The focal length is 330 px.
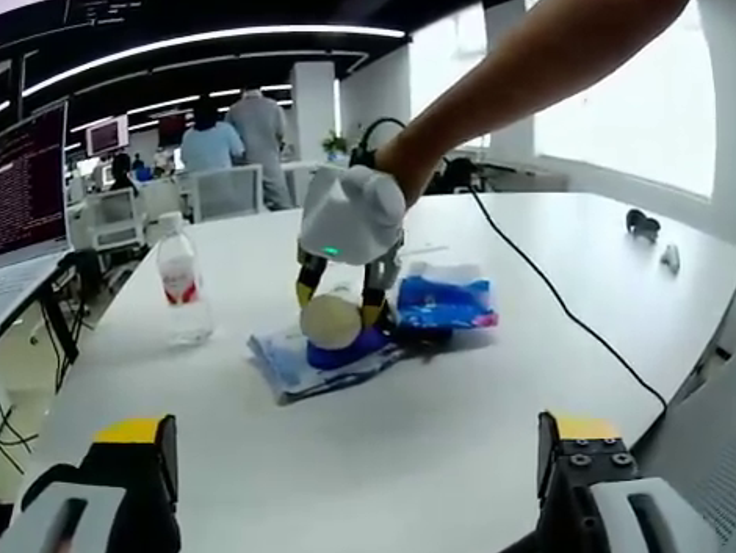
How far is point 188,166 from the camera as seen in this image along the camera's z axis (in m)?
2.203

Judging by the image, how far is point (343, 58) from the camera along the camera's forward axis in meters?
5.211

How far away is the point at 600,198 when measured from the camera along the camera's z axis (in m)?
1.565

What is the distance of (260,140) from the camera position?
8.199 feet

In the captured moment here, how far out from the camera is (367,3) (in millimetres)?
3169

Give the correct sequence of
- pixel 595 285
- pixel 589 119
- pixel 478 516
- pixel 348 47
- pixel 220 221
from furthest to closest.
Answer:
pixel 348 47 > pixel 589 119 > pixel 220 221 > pixel 595 285 > pixel 478 516

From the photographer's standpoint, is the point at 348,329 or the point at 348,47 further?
the point at 348,47

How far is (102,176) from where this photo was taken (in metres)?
2.364

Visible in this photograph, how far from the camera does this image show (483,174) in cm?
299.9

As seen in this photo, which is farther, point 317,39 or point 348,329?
point 317,39

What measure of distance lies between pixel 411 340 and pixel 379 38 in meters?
5.579

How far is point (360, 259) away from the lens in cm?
25.1

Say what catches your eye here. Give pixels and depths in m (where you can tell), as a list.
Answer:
- cup (331,318): 0.360 m
- white table (409,487): 0.223 m
- black cable (564,307)
- blue snack bag (445,303): 0.419 m
- clear water bottle (180,284)

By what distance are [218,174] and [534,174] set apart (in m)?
2.358

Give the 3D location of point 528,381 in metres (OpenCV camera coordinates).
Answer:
(0.181, 0.116, 0.330)

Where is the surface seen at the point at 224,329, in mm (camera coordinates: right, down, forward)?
(-205, 77, 442)

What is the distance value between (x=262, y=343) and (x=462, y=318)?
0.799 feet

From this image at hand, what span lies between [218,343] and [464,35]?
4097 mm
